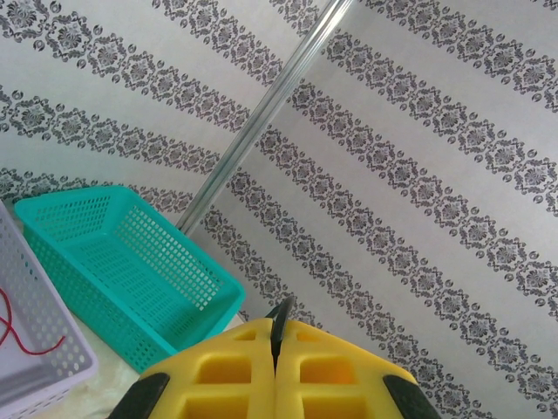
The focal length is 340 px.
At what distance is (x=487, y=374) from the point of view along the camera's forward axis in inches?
24.39

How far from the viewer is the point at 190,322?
669mm

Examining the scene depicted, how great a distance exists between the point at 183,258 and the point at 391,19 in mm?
667

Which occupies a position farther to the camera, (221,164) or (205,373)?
(221,164)

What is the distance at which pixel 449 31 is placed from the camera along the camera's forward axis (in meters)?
0.665

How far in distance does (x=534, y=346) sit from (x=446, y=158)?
1.191 ft

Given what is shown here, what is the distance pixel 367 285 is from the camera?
2.406ft

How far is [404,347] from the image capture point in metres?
0.692

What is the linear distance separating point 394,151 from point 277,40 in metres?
0.349

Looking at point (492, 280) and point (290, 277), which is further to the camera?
point (290, 277)

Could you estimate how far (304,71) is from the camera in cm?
81.3

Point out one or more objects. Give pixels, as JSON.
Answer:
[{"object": "black cable", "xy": [279, 318]}]

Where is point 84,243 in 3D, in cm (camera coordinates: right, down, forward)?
(-36.7, 5.9, 66.1)

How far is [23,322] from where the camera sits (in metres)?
0.463

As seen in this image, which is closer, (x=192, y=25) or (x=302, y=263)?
(x=192, y=25)

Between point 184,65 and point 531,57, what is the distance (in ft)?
2.039

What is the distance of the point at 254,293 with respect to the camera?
0.869 metres

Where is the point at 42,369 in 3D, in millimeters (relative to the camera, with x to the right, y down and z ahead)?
(-297, 202, 437)
